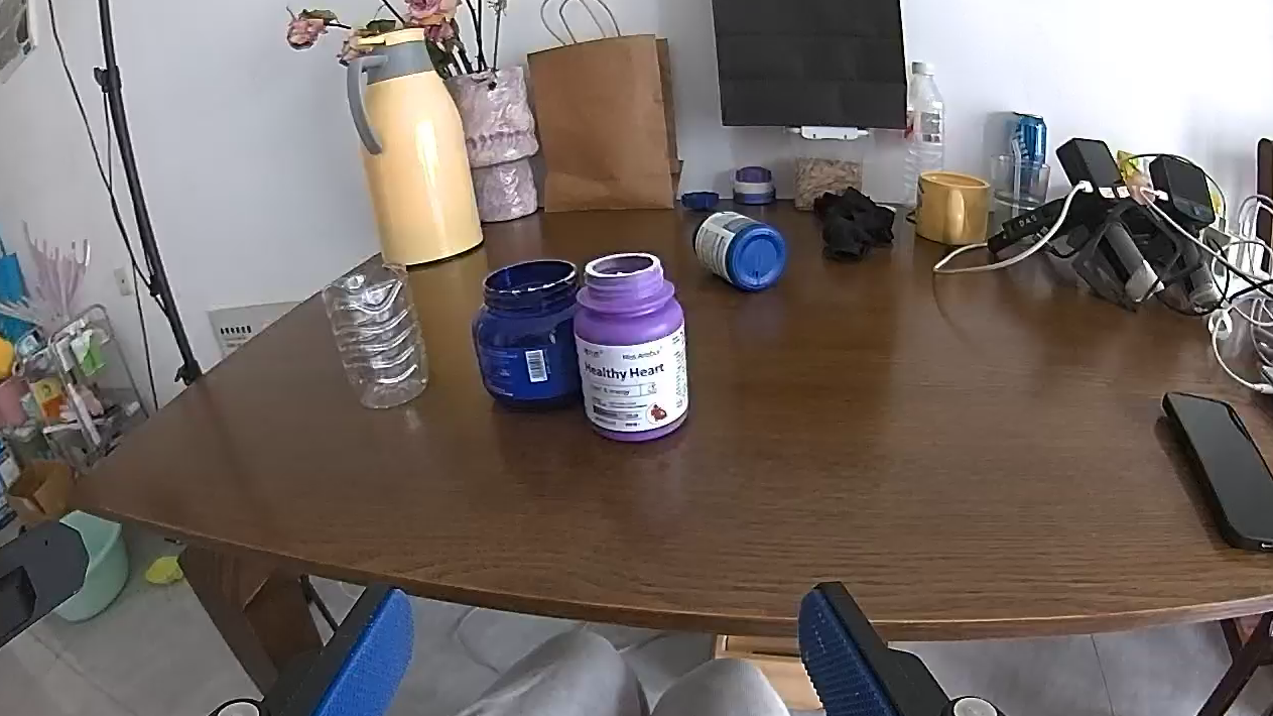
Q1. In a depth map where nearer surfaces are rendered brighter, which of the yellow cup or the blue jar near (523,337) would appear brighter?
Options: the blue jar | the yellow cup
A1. the blue jar

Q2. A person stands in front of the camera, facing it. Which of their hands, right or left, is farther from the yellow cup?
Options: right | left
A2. right

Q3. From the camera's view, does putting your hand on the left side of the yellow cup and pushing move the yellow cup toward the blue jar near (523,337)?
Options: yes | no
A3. no

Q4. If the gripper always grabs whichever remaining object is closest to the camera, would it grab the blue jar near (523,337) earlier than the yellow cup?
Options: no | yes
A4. yes

